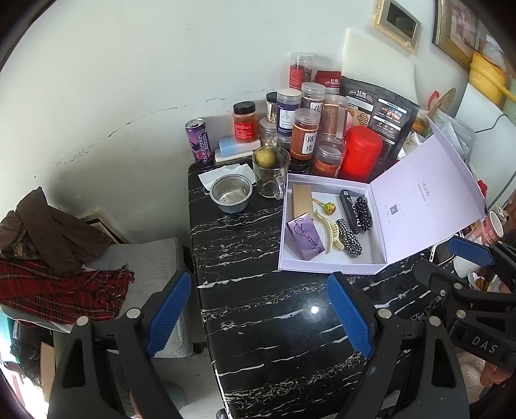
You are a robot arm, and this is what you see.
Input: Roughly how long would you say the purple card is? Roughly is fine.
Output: around 9 centimetres
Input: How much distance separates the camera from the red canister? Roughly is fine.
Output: Close to 41 centimetres.
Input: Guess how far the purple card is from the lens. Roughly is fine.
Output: About 39 centimetres.
